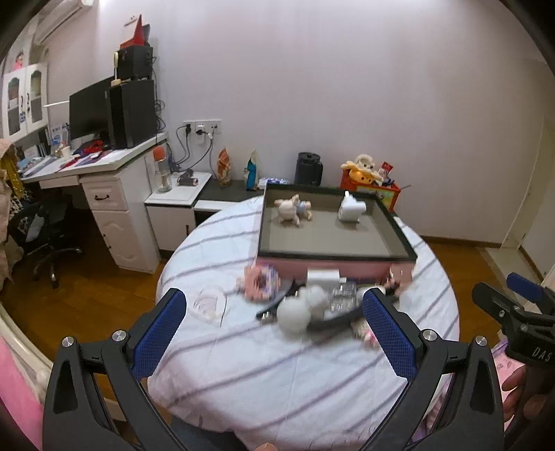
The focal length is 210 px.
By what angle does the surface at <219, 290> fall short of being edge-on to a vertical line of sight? 90 degrees
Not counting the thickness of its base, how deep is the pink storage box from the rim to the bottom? 52mm
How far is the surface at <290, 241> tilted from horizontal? 1 degree
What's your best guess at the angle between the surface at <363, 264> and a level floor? 84 degrees
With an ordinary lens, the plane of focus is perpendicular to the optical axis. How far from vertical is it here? 36 degrees
